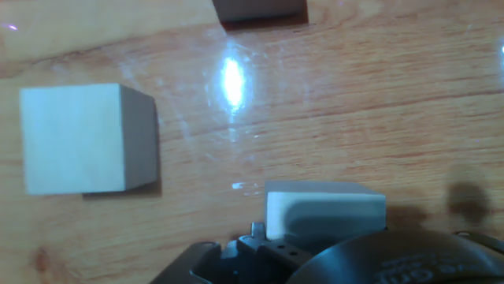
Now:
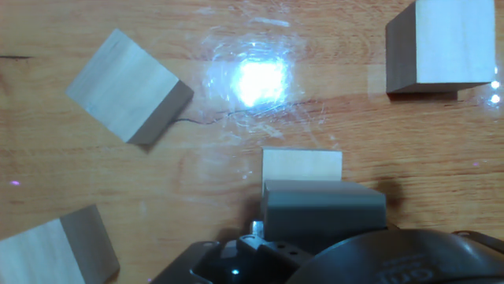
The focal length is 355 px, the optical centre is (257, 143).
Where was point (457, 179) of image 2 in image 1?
[317, 121]
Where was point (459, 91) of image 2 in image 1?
[310, 14]
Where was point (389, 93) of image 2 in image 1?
[224, 23]
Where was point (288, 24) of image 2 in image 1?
out of view
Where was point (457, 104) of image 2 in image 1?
[309, 29]
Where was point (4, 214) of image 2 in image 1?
out of view
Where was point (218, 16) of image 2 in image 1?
out of view
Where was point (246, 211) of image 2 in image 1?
hidden
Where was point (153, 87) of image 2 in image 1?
out of view
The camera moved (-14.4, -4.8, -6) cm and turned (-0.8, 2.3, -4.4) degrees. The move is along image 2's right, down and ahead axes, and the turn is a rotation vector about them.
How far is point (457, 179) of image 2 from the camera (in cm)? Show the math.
Same point in image 1: (317, 121)
Lens distortion: small
With the camera's turn undone = (317, 121) rotated by (0.8, -2.3, 4.4) degrees = (304, 120)
Parallax in x = 304 - 457 = -153 px
Pixels from centre = 304 - 257 = 47 px
Depth = (focal length · move right - pixels from centre · move ahead) / parallax = (355 · (-14.4) - 47 · (-6)) / (-153) = (-5112 - (-282)) / (-153) = -4830 / (-153) = 31.6 cm
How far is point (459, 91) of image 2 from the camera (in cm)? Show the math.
Same point in image 1: (310, 14)
Lens distortion: small
With the camera's turn undone = (310, 14) rotated by (0.8, -2.3, 4.4) degrees = (306, 13)
Parallax in x = 306 - 459 = -153 px
Pixels from centre = 306 - 257 = 49 px
Depth = (focal length · move right - pixels from centre · move ahead) / parallax = (355 · (-14.4) - 49 · (-6)) / (-153) = (-5112 - (-294)) / (-153) = -4818 / (-153) = 31.5 cm
